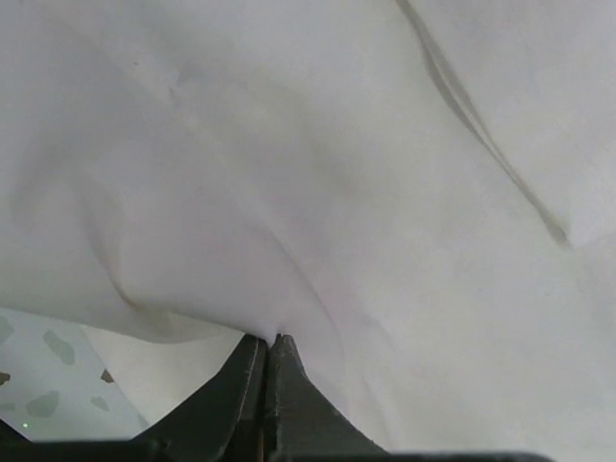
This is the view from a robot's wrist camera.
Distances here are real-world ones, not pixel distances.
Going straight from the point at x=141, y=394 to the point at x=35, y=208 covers 8.4 cm.
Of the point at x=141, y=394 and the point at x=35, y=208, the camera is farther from the point at x=141, y=394.
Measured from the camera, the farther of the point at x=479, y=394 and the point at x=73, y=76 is the point at x=479, y=394.
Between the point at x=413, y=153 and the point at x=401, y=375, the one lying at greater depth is the point at x=401, y=375.
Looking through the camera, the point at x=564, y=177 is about 17.4 cm away.
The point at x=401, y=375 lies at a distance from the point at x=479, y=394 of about 3.5 cm.
